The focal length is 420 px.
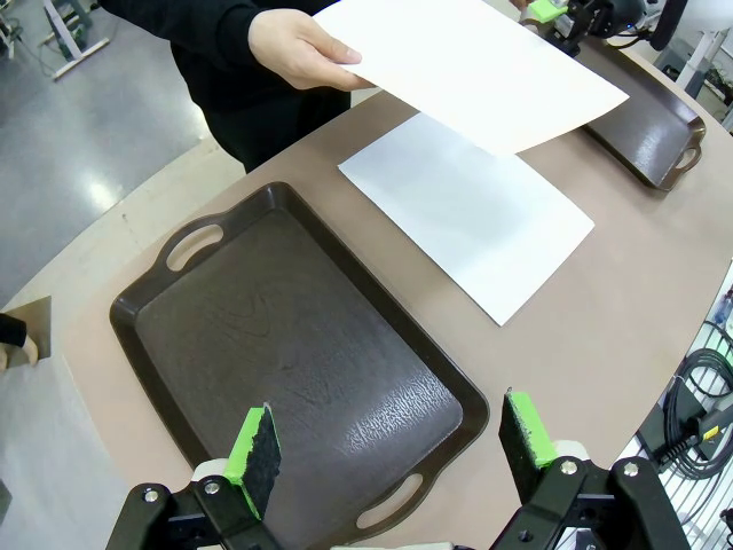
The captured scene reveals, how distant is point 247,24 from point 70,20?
3550mm

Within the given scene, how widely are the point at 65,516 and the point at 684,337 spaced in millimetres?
1932

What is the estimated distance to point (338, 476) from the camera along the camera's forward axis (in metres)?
0.398

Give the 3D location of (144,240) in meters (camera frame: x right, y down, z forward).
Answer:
(-0.910, -0.154, 1.556)

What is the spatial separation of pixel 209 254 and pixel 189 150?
58.45 inches

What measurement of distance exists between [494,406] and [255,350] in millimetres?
274

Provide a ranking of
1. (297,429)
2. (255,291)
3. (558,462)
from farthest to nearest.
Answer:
(255,291) > (297,429) > (558,462)

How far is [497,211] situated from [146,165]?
1.756m

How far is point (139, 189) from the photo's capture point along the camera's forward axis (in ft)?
5.468

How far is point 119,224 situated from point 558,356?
1.769m

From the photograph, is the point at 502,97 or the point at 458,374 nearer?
the point at 502,97

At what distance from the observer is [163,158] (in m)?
1.733

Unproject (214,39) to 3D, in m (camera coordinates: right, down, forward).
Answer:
(-0.162, -0.260, 0.381)

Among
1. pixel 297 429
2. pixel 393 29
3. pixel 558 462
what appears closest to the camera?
pixel 558 462

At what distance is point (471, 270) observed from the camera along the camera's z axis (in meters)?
0.487

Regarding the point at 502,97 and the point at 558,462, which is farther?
the point at 502,97

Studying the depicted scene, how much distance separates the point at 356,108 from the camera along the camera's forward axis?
59.7cm

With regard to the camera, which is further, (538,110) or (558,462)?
(538,110)

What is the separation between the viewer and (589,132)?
56.1 cm

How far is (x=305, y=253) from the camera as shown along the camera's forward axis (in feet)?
1.635

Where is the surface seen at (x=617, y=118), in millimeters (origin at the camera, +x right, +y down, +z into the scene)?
(440, -273, 583)

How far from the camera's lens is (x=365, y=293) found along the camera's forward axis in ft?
1.547

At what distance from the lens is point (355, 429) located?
0.417 meters
